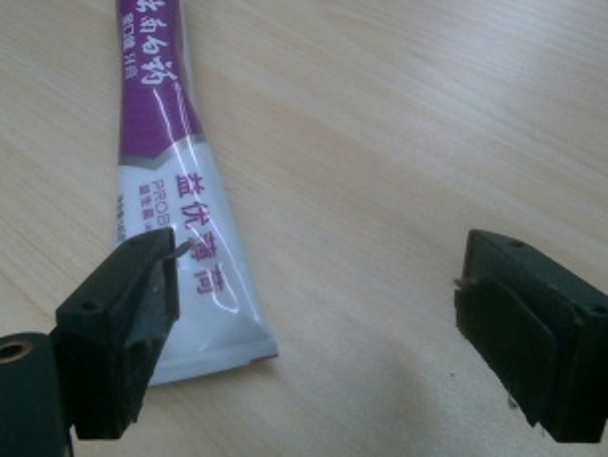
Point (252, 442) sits 12 cm from the camera.
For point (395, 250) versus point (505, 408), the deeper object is point (395, 250).
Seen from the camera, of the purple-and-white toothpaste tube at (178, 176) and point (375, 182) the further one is point (375, 182).
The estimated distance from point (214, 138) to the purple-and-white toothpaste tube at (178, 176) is 4 cm.
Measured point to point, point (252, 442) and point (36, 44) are 20 cm apart.
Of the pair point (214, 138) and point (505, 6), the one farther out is point (505, 6).
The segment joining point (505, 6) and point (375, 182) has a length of 14 cm.
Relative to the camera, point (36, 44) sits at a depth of 20 cm.
